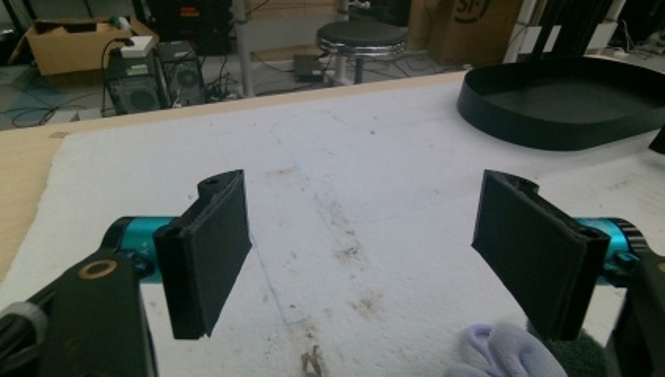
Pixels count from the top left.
Q: Which is the more faraway one, the plush at (x=501, y=355) or the point at (x=573, y=303)?
(1) the point at (x=573, y=303)
(2) the plush at (x=501, y=355)
A: 2
Q: Which is the more faraway one, the point at (x=289, y=219) or the point at (x=137, y=16)?
(1) the point at (x=137, y=16)
(2) the point at (x=289, y=219)
A: 1
Q: Which is the more faraway one, the point at (x=439, y=244) or the point at (x=566, y=98)?
(1) the point at (x=566, y=98)
(2) the point at (x=439, y=244)
A: 1
Q: Which is the more faraway one, the point at (x=491, y=201) or the point at (x=268, y=62)?
(1) the point at (x=268, y=62)
(2) the point at (x=491, y=201)
A: 1
Q: What's the length of the vector from the plush at (x=501, y=355) to the point at (x=137, y=16)?
(1) 4389 millimeters
(2) 2744 millimeters
A: 2
